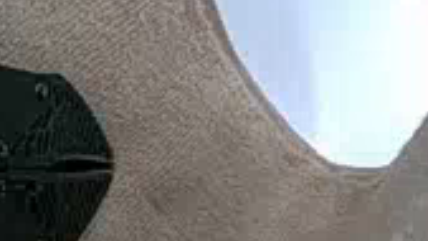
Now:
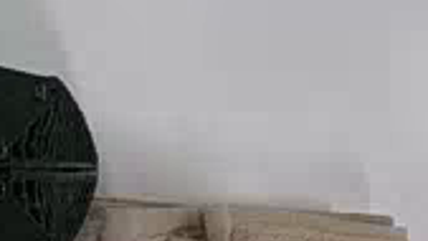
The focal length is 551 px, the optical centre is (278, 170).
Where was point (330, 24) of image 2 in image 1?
out of view
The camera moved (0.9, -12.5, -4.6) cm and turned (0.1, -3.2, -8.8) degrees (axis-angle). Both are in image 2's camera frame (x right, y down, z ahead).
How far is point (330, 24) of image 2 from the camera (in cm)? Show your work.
In image 1: out of view, so can't triangulate
Depth by eye: about 31.8 cm
